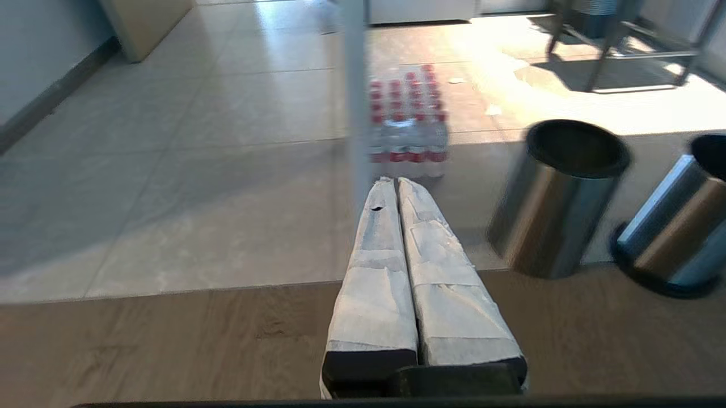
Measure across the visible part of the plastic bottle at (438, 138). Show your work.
True size ≈ 21.0 cm
Edge pixels: (434, 177), (442, 111)
Size in the image = sqrt((442 - 434)^2 + (177 - 111)^2) = 66 px
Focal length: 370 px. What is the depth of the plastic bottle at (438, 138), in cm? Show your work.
Distance from the camera = focal length * true size / size in the image = 370 * 21.0 / 66 = 117.7 cm
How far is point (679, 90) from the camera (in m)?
1.56
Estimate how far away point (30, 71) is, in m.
1.54
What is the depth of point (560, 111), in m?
1.45
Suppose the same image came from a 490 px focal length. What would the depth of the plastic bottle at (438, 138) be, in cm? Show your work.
Distance from the camera = focal length * true size / size in the image = 490 * 21.0 / 66 = 155.9 cm
